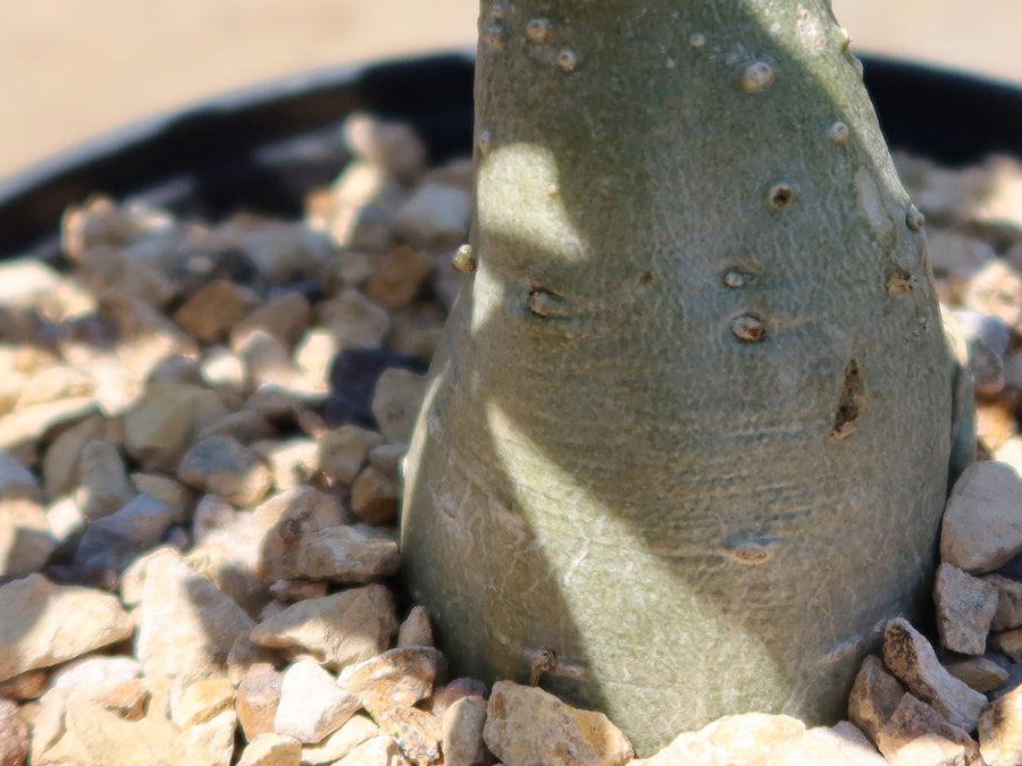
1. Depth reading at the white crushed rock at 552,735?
about 195 mm
